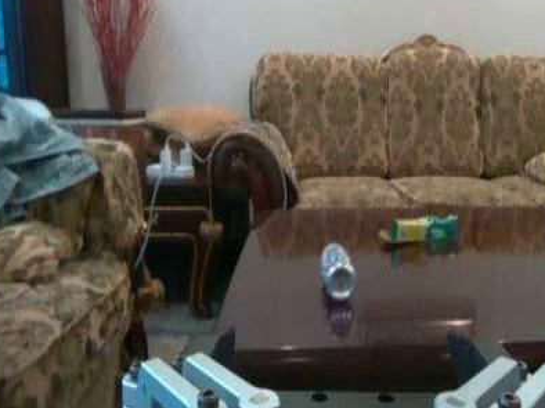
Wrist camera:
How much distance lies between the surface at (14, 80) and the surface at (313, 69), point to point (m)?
1.59 meters

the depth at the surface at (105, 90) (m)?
2.69 meters

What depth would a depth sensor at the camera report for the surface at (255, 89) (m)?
2.53 meters

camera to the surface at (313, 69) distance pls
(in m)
2.49 meters

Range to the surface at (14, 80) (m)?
2.50 meters

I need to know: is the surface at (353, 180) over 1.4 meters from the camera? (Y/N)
Y

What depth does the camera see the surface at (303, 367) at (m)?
0.71 meters

